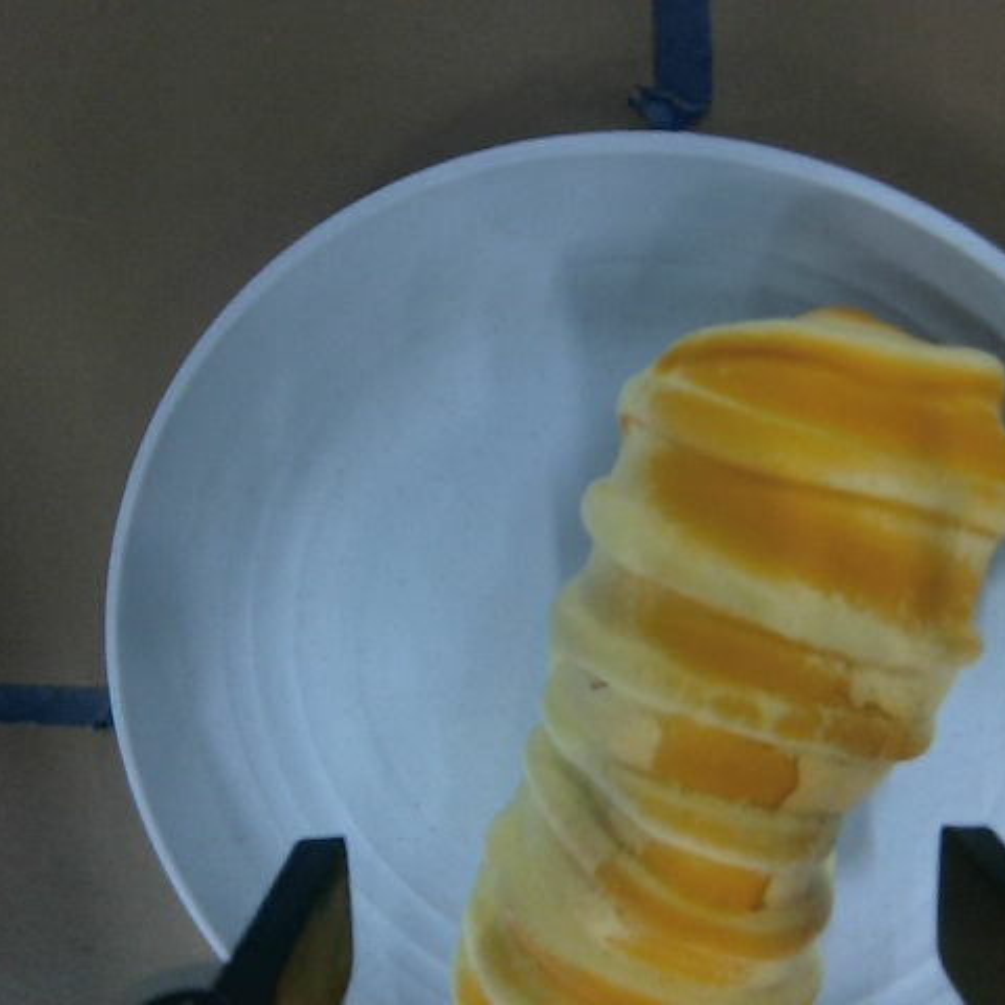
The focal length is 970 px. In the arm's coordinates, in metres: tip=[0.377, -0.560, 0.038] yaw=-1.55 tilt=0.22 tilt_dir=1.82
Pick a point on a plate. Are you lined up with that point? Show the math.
Plate: at (348, 534)
Where the gripper would land: (637, 853)
Gap right in the image: about -0.065 m
Gap up in the image: about 0.044 m
Image right, in the arm's axes = (cos(yaw), sin(yaw)) = (cos(-1.55), sin(-1.55)) = (0.021, -1.000)
Image up, in the arm's axes = (-sin(yaw), cos(yaw)) = (1.000, 0.021)
Move = gap right * image right + gap up * image up = -0.065 * (0.021, -1.000) + 0.044 * (1.000, 0.021) = (0.043, 0.066) m
Target = tip + move = (0.377, -0.560) + (0.043, 0.066) = (0.420, -0.494) m
Distance to move = sqrt(0.043^2 + 0.066^2) = 0.079 m
Lined up (within 0.02 m)? 0.079 >= 0.02, so no
